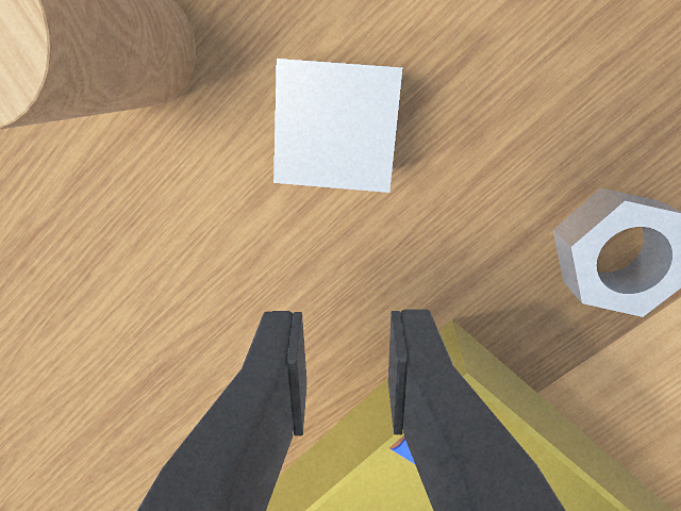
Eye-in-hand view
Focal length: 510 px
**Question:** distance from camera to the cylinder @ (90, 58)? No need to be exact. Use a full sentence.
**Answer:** Seen from the camera, the cylinder @ (90, 58) lies at a depth of 5 inches.

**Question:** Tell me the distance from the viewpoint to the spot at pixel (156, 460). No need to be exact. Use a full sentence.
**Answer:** By my estimate, the spot at pixel (156, 460) is 10 inches from the camera.

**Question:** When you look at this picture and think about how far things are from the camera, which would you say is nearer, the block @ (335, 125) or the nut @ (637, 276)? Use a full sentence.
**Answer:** In the depth comparison of the block @ (335, 125) and the nut @ (637, 276), the closer one is the block.

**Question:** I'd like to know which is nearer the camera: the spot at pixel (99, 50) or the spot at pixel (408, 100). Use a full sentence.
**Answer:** Of the spot at pixel (99, 50) and the spot at pixel (408, 100), the camera is closer to the spot at pixel (99, 50).

